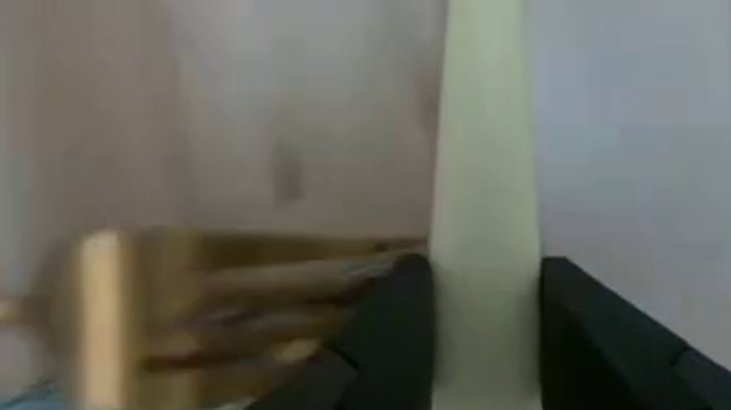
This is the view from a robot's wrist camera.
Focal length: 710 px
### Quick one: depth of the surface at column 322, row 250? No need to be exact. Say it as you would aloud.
Twelve centimetres

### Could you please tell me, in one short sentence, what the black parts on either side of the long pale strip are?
They are the jaws of the gripper.

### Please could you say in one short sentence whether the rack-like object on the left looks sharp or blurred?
It looks blurred.

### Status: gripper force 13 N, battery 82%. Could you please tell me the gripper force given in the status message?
13 N

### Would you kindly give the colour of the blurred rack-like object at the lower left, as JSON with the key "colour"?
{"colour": "tan"}

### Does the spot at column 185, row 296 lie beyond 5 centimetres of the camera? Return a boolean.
True

